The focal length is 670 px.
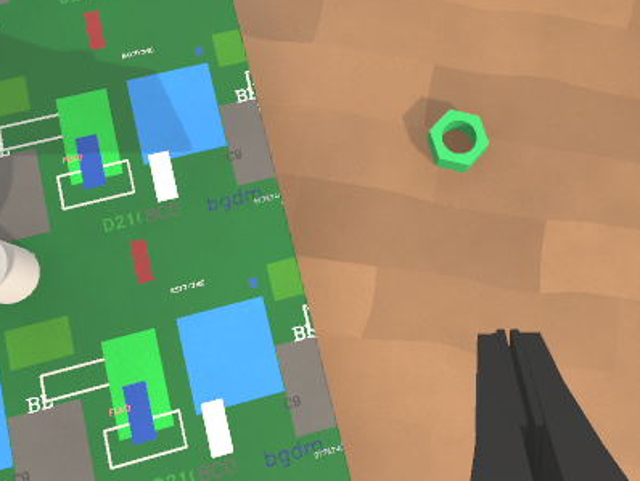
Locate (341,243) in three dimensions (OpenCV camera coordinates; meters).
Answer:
(0.007, 0.001, 0.204)

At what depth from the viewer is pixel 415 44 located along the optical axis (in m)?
0.21

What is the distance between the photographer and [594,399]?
0.628 feet

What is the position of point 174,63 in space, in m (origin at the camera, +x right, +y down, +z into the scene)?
(-0.043, -0.053, 0.205)

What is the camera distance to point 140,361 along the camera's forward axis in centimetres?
19.0

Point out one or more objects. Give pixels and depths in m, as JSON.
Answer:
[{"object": "book", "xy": [137, 306], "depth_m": 0.193}, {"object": "nut", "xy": [465, 126], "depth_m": 0.203}]

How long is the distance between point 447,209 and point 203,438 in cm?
9.6

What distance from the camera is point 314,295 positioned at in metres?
0.20

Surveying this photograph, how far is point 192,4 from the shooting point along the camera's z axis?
209mm

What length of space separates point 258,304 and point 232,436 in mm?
36

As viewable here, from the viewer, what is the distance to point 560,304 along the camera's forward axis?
197mm

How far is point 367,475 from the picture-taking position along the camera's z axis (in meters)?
0.19

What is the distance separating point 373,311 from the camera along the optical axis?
199 mm
